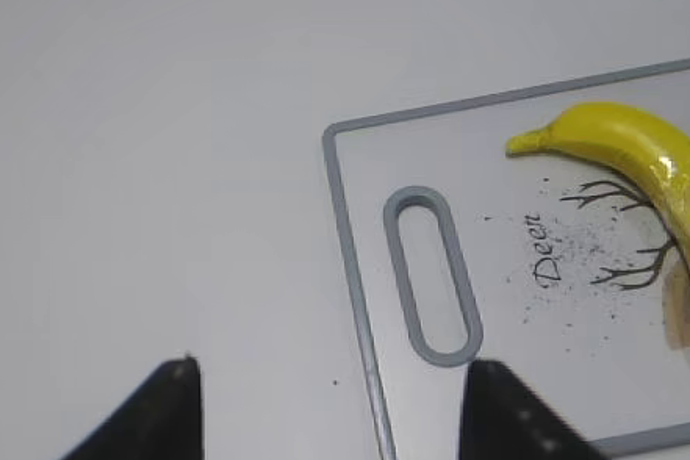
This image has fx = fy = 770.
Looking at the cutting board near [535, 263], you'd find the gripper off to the left in this shot.
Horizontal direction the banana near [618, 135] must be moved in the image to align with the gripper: left.
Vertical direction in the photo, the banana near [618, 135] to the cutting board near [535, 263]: down.
